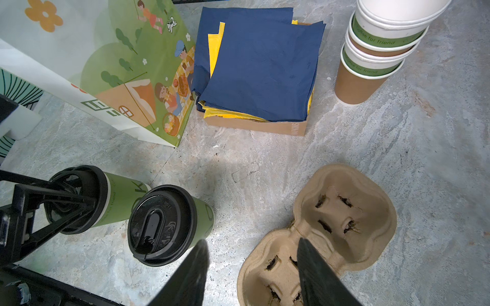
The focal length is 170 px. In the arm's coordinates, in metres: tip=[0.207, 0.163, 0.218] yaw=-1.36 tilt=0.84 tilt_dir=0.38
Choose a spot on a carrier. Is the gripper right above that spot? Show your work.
Carrier: at (376, 201)
Where the gripper would land: (269, 231)
Gap right in the picture: about 0.136 m
Gap up in the picture: about 0.033 m
Picture right, in the arm's axes = (cos(yaw), sin(yaw)) = (cos(-1.36), sin(-1.36)) = (0.209, -0.978)
Picture up, in the arm's axes = (-sin(yaw), cos(yaw)) = (0.978, 0.209)
Move = gap right * picture right + gap up * picture up = 0.136 * (0.209, -0.978) + 0.033 * (0.978, 0.209) = (0.061, -0.126) m
Target = tip + move = (0.207, 0.163) + (0.061, -0.126) = (0.268, 0.037) m
Length of the move = sqrt(0.061^2 + (-0.126)^2) = 0.140 m
Lined up (within 0.02 m)? 0.140 >= 0.02, so no
